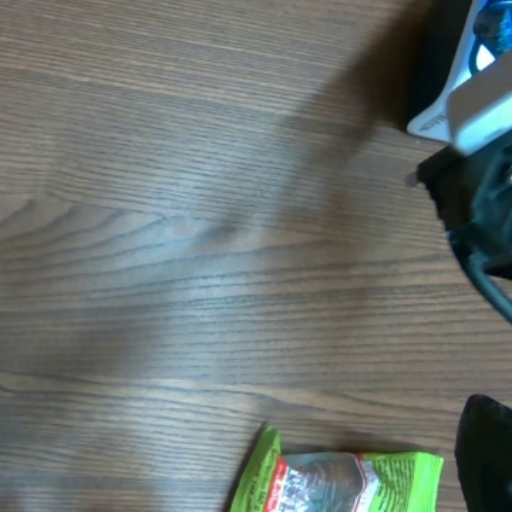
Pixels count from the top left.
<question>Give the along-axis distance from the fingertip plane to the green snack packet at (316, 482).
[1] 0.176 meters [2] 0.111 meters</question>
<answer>1</answer>
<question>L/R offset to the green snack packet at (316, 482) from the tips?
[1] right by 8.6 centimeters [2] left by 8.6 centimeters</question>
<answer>1</answer>
